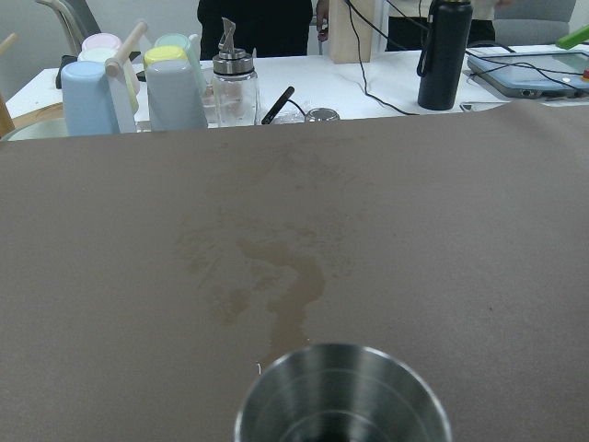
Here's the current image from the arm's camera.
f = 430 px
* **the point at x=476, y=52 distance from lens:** 1.15 meters
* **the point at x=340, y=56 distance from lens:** 1.08 meters
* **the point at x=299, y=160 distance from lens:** 0.44 meters
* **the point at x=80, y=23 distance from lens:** 1.24 meters
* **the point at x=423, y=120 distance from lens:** 0.52 meters
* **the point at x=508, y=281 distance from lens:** 0.30 meters
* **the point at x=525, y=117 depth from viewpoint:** 0.52 meters
